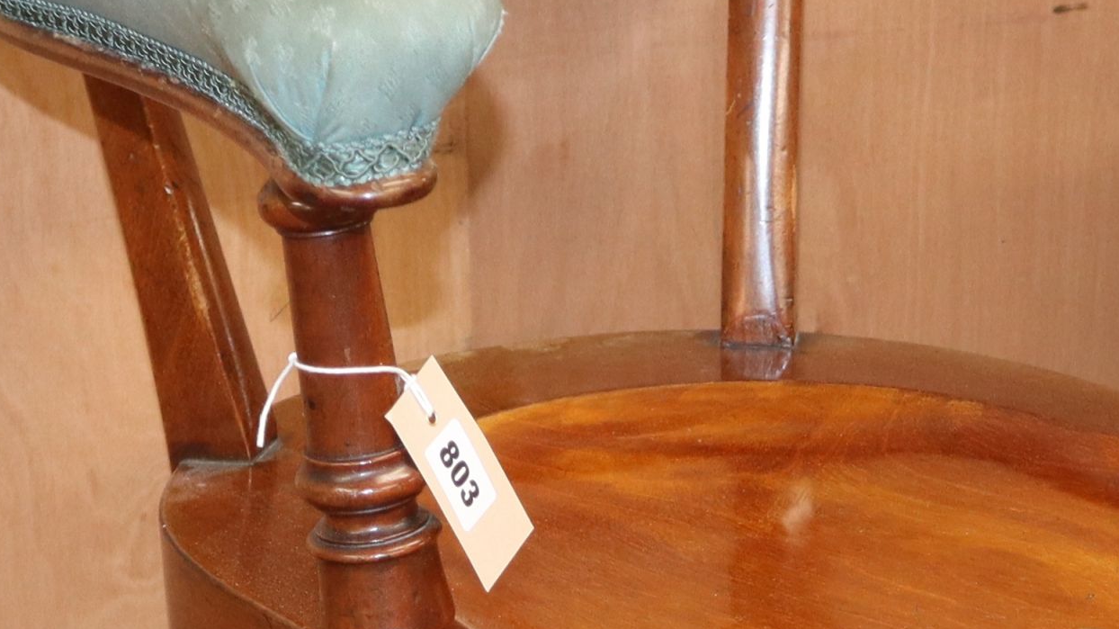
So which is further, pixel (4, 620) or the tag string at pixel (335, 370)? Pixel (4, 620).
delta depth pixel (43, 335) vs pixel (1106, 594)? Around 0.33 metres.
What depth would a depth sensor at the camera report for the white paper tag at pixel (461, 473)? Around 1.35 metres.
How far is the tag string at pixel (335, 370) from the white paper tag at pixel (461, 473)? Around 0.12 metres.
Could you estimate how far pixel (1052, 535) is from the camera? Around 1.53 metres.
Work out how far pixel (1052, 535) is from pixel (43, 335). Around 0.53 metres.
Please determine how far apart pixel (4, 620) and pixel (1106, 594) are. Around 0.61 metres.
